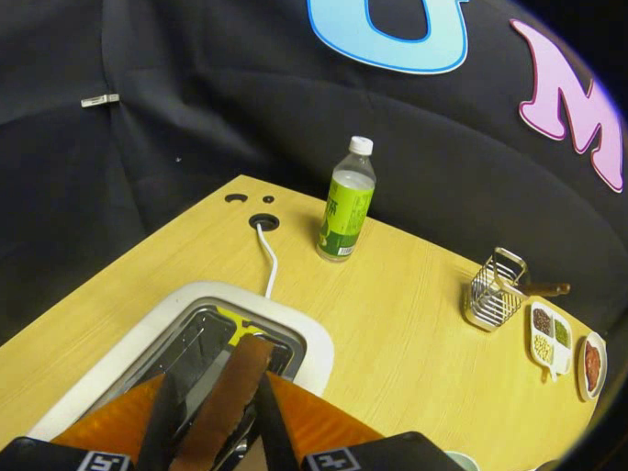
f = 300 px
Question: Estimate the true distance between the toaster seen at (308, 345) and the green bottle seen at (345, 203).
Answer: Approx. 0.297 m

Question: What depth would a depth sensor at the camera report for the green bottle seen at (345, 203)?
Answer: Approx. 0.429 m

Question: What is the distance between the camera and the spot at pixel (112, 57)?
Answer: Approx. 0.487 m

